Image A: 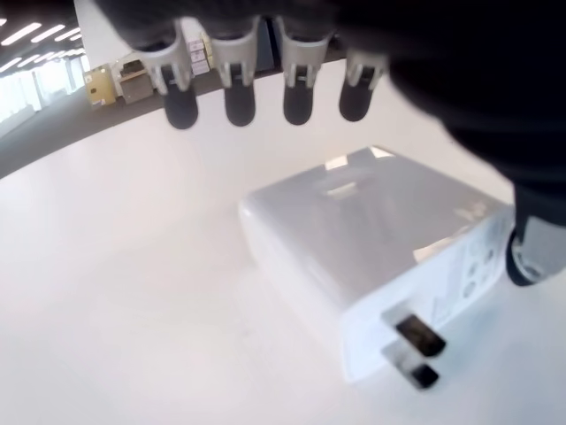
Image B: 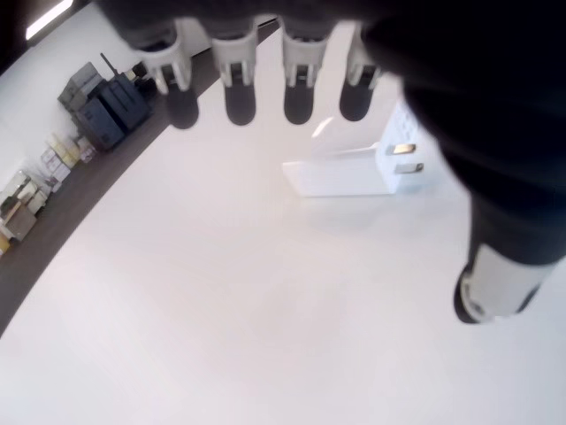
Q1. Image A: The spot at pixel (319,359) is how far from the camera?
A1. 97 millimetres

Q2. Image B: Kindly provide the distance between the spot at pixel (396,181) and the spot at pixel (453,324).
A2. 86 millimetres

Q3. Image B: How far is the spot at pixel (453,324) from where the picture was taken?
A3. 124 millimetres

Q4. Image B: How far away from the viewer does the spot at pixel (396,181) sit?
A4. 187 millimetres

